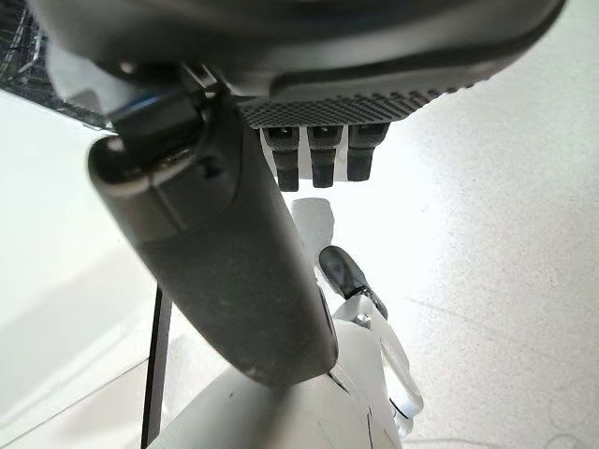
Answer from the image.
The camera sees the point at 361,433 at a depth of 5.1 inches.
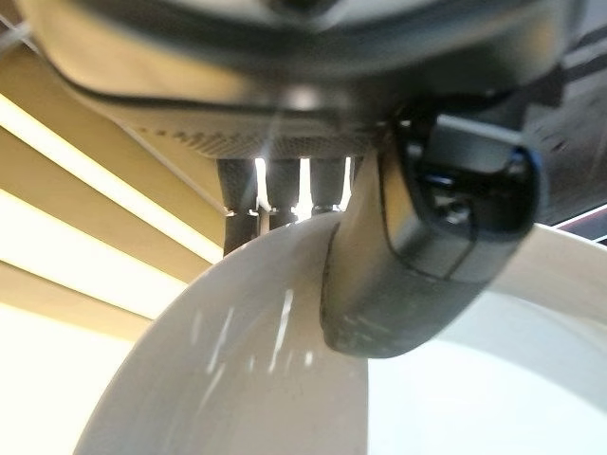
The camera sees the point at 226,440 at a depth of 3.7 inches.
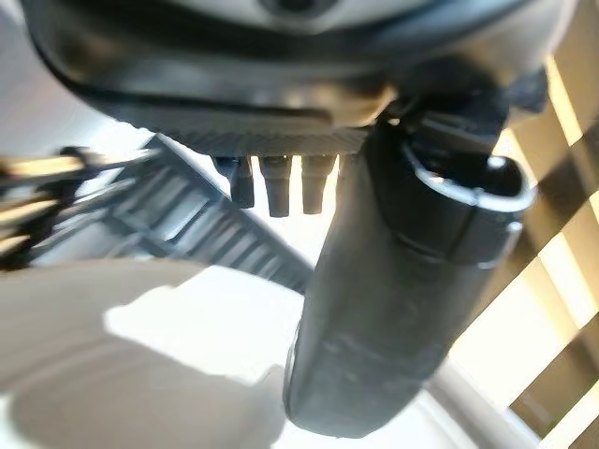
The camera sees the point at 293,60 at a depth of 1.8 inches.
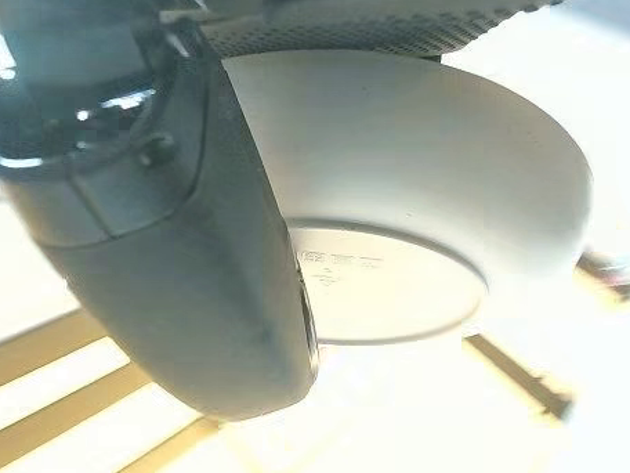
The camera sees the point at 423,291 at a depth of 5.6 inches.
